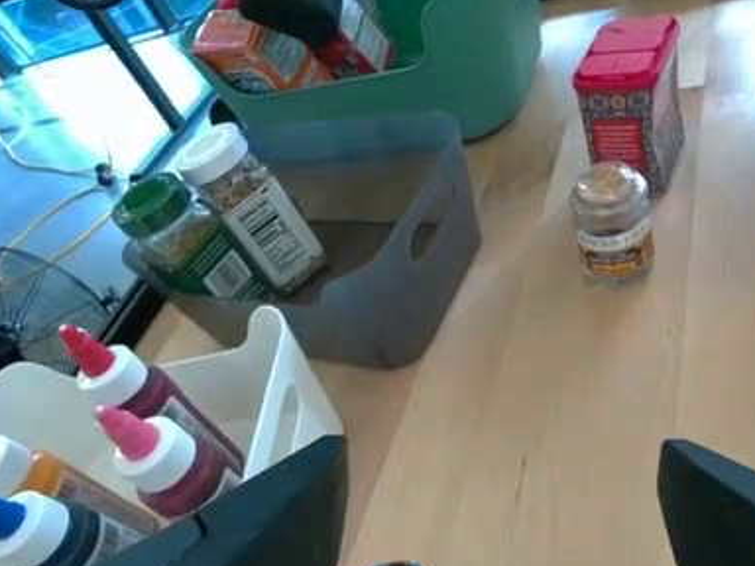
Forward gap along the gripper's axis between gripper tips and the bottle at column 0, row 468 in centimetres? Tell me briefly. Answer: 14.1 cm from the fingertips.
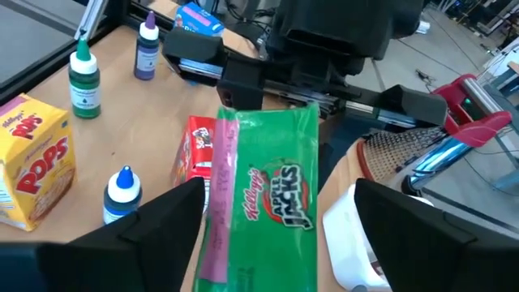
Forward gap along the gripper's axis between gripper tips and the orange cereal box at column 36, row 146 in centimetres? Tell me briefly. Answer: 11.0 cm from the fingertips.
